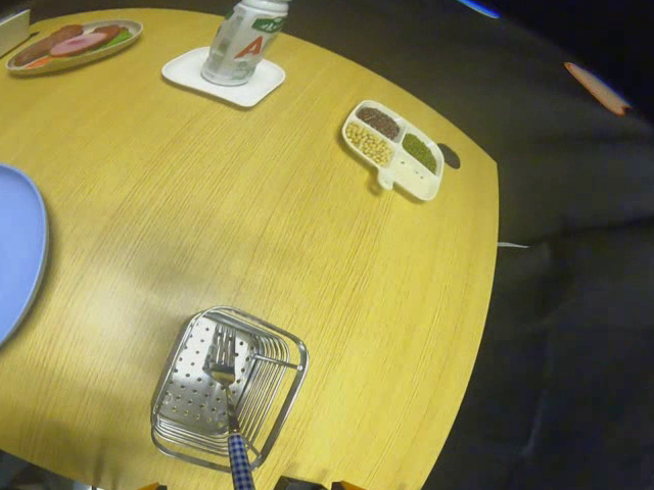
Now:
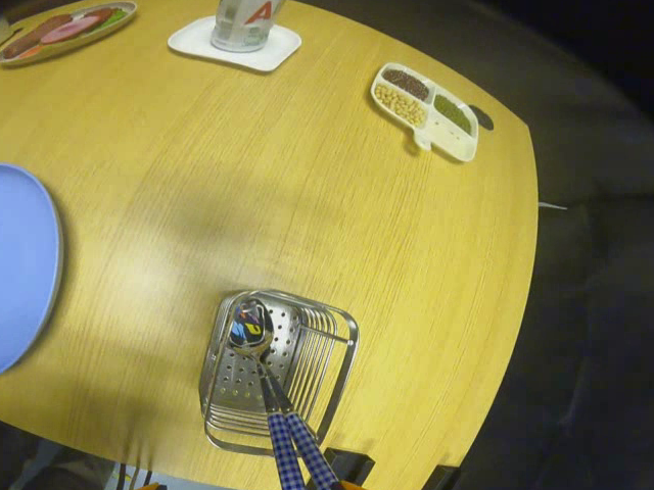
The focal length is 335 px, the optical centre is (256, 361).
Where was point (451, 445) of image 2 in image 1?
[406, 476]
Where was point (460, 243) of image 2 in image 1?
[416, 280]
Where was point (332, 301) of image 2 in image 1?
[285, 328]
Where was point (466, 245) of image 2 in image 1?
[422, 282]
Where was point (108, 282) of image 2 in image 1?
[77, 301]
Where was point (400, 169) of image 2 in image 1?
[361, 209]
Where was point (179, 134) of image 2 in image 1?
[159, 165]
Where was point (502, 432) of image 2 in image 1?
[459, 463]
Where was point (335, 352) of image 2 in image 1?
[286, 379]
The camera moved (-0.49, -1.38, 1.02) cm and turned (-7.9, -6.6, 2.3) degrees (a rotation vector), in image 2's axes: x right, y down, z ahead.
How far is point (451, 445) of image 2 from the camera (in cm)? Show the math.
Match in image 1: (406, 476)
Lens distortion: too large to triangulate
Depth ≈ 36.8 cm
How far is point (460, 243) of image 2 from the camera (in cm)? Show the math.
Match in image 1: (416, 280)
Lens distortion: too large to triangulate
Depth ≈ 29.4 cm
